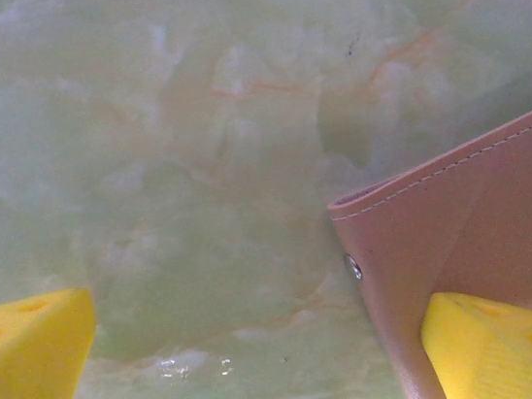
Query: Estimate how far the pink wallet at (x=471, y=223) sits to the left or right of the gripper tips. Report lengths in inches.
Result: 2 to the right
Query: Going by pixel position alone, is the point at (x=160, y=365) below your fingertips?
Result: yes
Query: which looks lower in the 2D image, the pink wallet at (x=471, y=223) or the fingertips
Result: the fingertips
